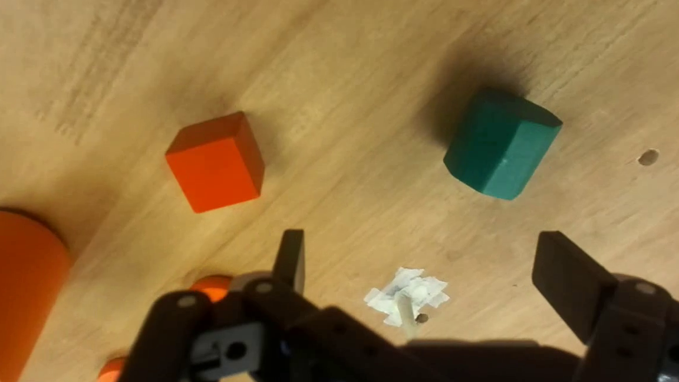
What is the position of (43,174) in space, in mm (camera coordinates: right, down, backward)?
(-148, -8, -216)

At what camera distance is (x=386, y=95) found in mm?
204

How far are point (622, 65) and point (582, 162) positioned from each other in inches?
2.02

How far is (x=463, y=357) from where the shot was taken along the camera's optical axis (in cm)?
9.2

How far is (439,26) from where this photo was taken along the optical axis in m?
0.19

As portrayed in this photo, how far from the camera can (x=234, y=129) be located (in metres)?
0.19

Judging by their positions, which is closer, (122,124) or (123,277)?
(122,124)

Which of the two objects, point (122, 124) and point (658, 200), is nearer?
point (122, 124)

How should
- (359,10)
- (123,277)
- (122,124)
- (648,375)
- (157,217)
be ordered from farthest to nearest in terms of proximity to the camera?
(123,277) → (157,217) → (122,124) → (359,10) → (648,375)

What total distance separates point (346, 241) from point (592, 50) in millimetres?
154

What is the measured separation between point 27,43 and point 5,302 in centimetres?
11.1

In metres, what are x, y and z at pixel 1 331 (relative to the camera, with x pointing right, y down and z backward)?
(-0.139, 0.058, -0.177)

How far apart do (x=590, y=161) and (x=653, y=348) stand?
0.546ft

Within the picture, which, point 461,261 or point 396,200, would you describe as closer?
point 396,200

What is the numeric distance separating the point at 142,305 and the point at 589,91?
27.6 cm

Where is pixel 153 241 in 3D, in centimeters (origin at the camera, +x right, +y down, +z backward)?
(-10.4, 2.8, -24.2)

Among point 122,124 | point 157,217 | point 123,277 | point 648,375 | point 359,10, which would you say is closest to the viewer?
point 648,375

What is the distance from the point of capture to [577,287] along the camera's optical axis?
13.3 centimetres

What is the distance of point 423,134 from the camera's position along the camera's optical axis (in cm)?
21.6

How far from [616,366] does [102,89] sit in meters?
0.21

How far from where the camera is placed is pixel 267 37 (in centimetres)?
18.8

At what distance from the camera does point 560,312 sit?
0.14 meters

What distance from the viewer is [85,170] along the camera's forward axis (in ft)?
0.71
